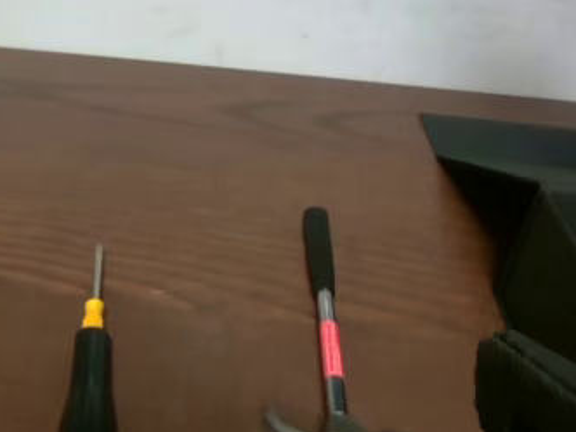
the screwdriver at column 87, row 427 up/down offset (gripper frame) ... 138 millimeters down
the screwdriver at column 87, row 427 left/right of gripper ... Left
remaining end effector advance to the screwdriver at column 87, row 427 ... 95 millimeters
